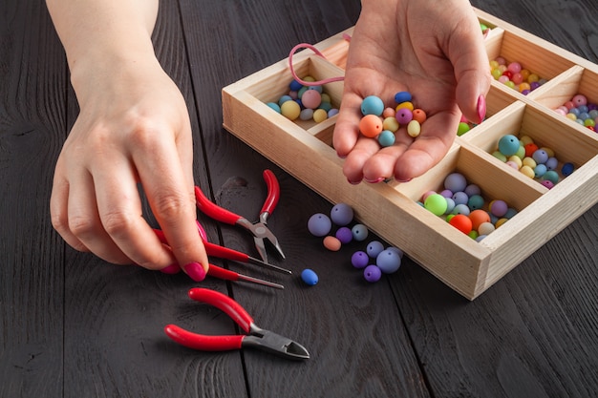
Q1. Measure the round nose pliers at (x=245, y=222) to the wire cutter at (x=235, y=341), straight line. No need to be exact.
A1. 107 mm.

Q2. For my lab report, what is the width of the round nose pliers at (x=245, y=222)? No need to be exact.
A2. 43 mm.

